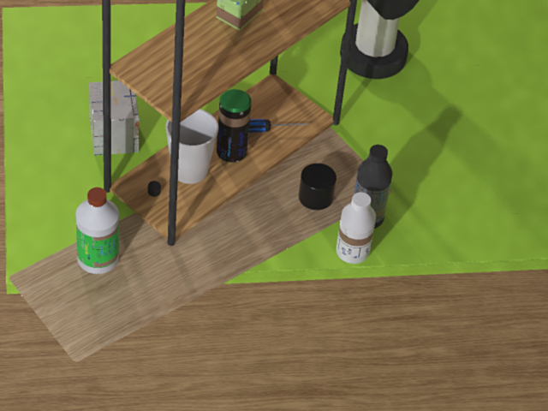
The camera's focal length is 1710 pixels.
The camera is separated from the cylinder @ (317, 186) by 2.8 m.
From the viewpoint of this photo, the can @ (233, 125) is 2.9 m away.
The cap @ (154, 188) appears at a camera distance of 2.9 m.
The segment joining the cylinder @ (317, 186) and the cap @ (154, 188) has a length of 0.3 m.
In camera coordinates, the bottle @ (356, 229) has a depth of 2.8 m.
In camera coordinates, pixel (169, 370) has a depth of 3.8 m.
